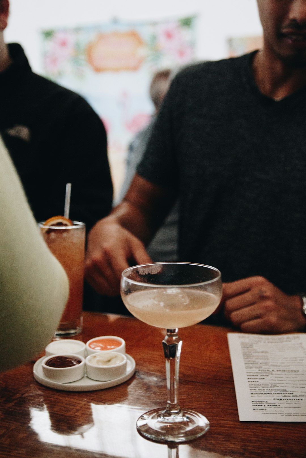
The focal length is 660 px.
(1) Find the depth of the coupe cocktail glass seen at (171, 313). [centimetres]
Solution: 66
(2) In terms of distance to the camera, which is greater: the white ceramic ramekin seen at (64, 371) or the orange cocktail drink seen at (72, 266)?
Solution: orange cocktail drink
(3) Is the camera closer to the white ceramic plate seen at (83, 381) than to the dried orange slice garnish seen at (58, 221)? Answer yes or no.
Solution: yes
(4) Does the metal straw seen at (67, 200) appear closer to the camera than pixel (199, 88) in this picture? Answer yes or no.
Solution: yes
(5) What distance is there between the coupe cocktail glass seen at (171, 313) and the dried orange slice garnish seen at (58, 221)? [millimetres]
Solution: 300
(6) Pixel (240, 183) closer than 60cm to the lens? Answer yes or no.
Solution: no
